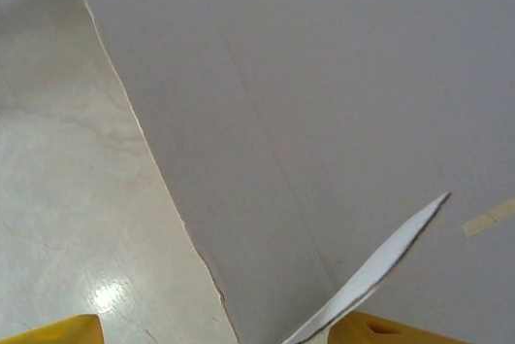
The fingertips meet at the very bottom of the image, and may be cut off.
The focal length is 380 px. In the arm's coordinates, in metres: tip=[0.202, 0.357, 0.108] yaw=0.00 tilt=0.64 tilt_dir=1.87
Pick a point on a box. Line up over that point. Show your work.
Box: pixel (309, 151)
Spot straight below the gripper: (256, 292)
Gap right in the picture ≈ 0.029 m
Gap up in the picture ≈ 0.067 m
Picture right, in the arm's axes = (cos(yaw), sin(yaw)) = (cos(0.00), sin(0.00)) = (1.000, 0.000)
Picture up, in the arm's axes = (-sin(yaw), cos(yaw)) = (0.000, 1.000)
Move = gap right * picture right + gap up * picture up = 0.029 * (1.000, 0.000) + 0.067 * (0.000, 1.000) = (0.029, 0.067) m
Target = tip + move = (0.202, 0.357) + (0.029, 0.067) = (0.231, 0.424) m
Length of the move = sqrt(0.029^2 + 0.067^2) = 0.073 m
Already lined up (within 0.02 m)? 0.073 >= 0.02, so no
